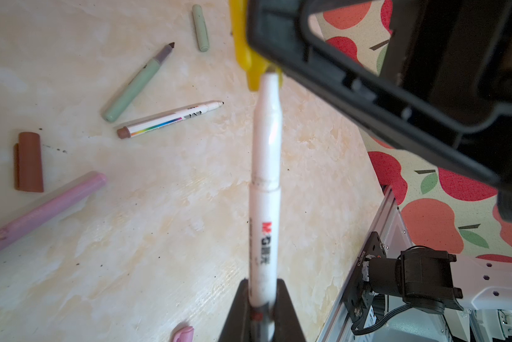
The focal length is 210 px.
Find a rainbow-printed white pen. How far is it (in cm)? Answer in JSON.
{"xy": [146, 126], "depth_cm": 20.7}
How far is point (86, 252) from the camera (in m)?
0.167
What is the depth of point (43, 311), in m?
0.146
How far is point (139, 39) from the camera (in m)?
0.231
